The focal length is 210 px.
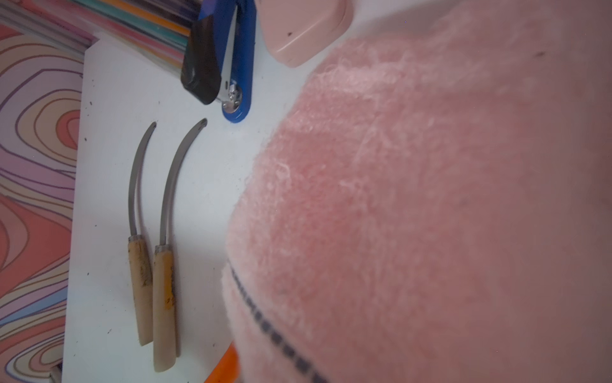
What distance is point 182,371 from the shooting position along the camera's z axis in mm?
266

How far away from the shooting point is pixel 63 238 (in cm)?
52.6

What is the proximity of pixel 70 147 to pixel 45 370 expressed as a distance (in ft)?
1.649

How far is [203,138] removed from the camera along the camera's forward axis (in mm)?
265

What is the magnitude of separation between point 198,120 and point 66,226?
0.539 m

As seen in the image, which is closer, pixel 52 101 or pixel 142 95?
pixel 142 95

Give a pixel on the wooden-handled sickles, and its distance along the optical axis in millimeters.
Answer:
[141, 281], 291 millimeters

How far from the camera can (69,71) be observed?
51.9 cm

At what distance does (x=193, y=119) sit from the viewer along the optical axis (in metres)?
0.278

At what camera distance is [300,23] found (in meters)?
0.166

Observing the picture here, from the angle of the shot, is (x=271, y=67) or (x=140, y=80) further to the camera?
(x=140, y=80)

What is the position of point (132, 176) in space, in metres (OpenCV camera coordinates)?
(-0.265, -0.022, 0.348)

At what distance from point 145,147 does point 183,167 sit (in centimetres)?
10.7

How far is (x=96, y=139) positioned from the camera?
439 mm

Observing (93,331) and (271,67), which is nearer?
(271,67)

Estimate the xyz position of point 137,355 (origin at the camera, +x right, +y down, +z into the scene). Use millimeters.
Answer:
(-237, 230, 322)

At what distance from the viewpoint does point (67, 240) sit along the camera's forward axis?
532 mm

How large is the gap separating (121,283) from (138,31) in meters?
0.354
